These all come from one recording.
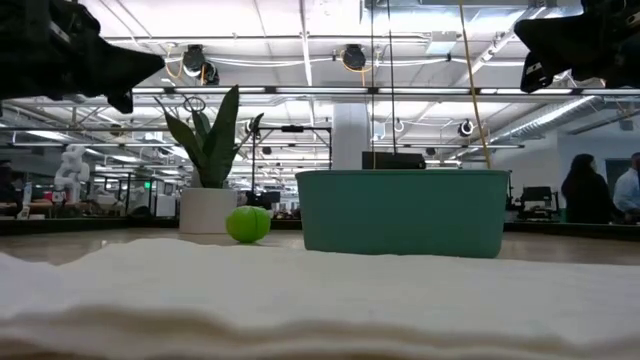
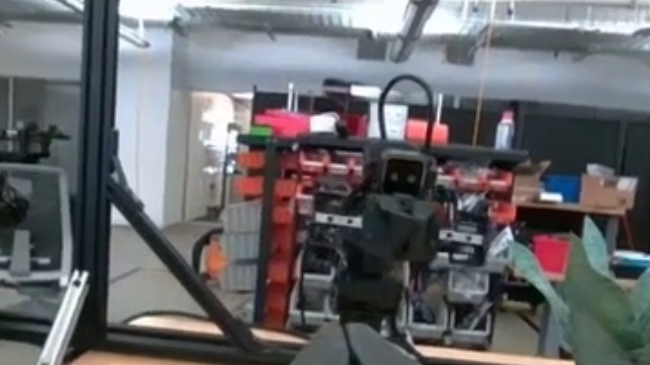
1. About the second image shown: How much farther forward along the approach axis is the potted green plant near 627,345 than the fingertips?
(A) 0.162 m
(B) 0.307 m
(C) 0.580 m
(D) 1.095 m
(B) 0.307 m
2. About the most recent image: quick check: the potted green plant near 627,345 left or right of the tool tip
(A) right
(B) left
(A) right
